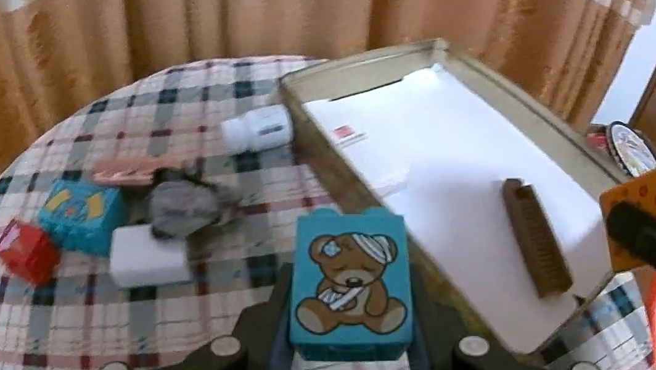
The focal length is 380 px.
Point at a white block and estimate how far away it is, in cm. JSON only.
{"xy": [148, 256], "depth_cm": 20.7}
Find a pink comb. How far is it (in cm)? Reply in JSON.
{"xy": [129, 170], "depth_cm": 23.3}
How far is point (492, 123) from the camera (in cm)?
34.9
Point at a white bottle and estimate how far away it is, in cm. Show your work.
Location: (259, 129)
Edges: (222, 137), (291, 123)
Size in the image = √((291 − 222)² + (137 − 123)²) = 70 px
True size ≈ 5.8 cm
Depth = focal length × true size ÷ size in the image = 380 × 5.8 ÷ 70 = 31.5 cm
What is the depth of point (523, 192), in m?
0.275
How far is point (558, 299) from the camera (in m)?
0.222
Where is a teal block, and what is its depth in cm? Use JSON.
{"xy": [83, 217], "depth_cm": 21.0}
